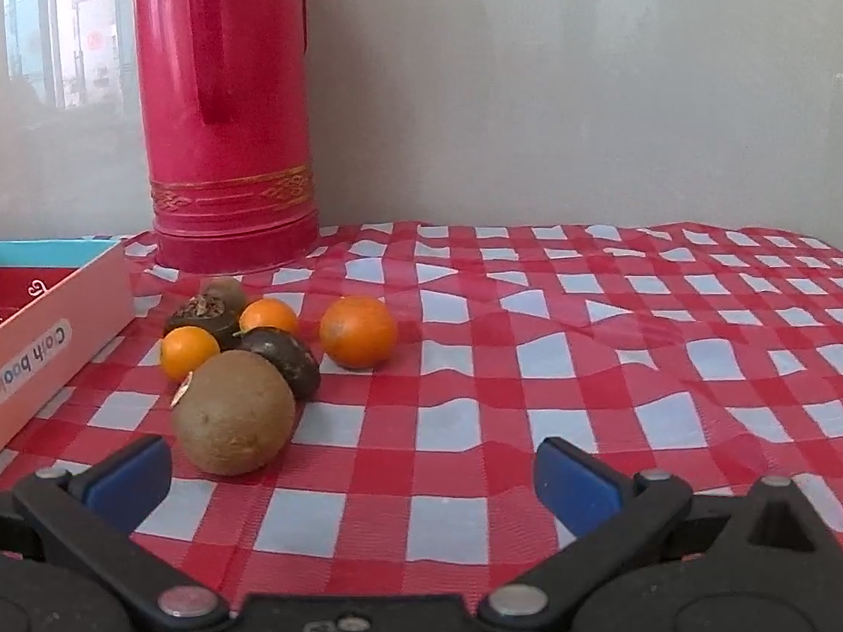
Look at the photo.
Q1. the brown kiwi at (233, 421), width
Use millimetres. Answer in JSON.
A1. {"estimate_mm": 52}

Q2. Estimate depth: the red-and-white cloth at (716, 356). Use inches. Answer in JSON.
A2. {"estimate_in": 10.9}

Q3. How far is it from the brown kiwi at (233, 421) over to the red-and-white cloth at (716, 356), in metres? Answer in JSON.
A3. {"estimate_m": 0.267}

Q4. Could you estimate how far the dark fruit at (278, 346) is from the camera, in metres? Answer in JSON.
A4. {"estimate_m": 0.259}

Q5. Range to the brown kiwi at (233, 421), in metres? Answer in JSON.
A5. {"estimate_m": 0.212}

